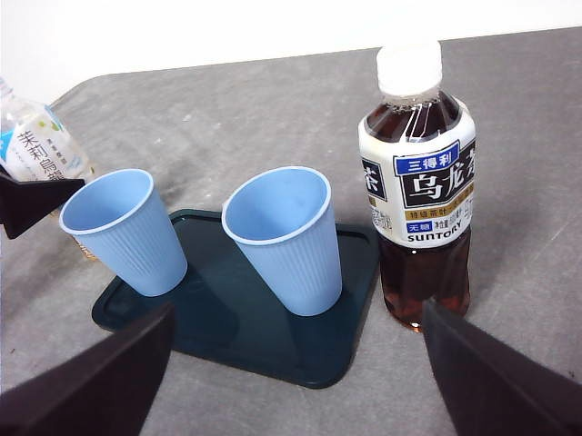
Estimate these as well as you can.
> vertical offset, wrist-cam image, gripper line to the tray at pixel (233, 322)
Round it.
14cm down
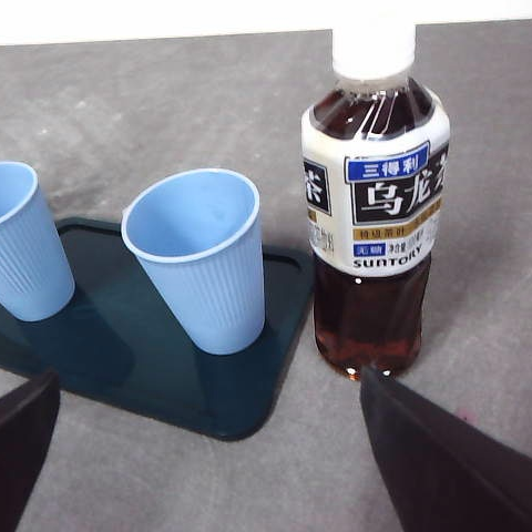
> vertical offset, wrist-cam image, gripper line to the bottle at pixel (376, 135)
Round it.
5cm up
